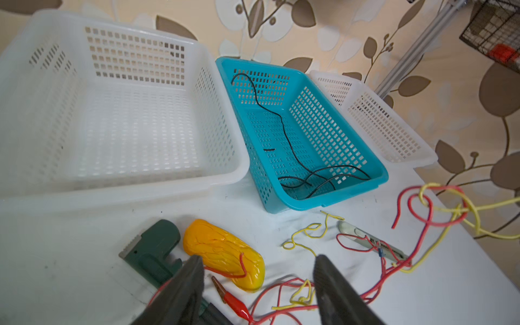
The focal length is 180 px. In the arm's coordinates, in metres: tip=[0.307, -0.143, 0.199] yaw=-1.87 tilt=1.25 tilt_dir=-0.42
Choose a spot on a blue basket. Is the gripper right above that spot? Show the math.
Blue basket: pixel (325, 142)
Spot straight below the gripper: (207, 312)
Offset right in the picture ~ 0.222 m
Offset up in the picture ~ 0.314 m
Picture right, in the arm's axes = (cos(yaw), sin(yaw)) = (cos(-1.87), sin(-1.87)) = (-0.295, -0.956)
Picture up, in the arm's axes = (-sin(yaw), cos(yaw)) = (0.956, -0.295)
Move = offset right * picture right + offset up * picture up = 0.222 * (-0.295, -0.956) + 0.314 * (0.956, -0.295) = (0.235, -0.305) m
Goal = tip + move = (0.307, -0.143) + (0.235, -0.305) = (0.542, -0.448) m
Distance to move = sqrt(0.235**2 + (-0.305)**2) = 0.385 m
Lined up (within 0.02 m)? 0.385 >= 0.02, so no
